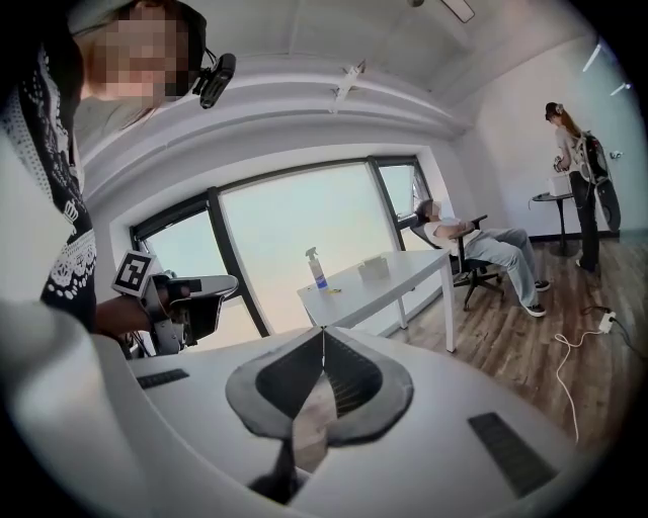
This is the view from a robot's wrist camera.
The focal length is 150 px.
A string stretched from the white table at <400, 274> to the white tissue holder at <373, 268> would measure 0.4 feet.
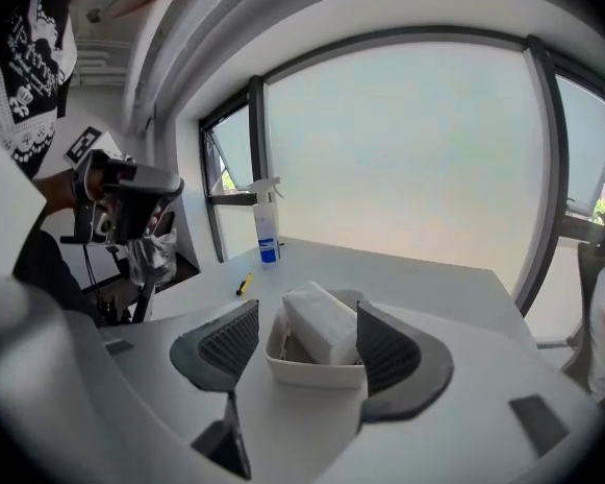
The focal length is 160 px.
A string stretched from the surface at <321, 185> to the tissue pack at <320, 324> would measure 2.7 feet.
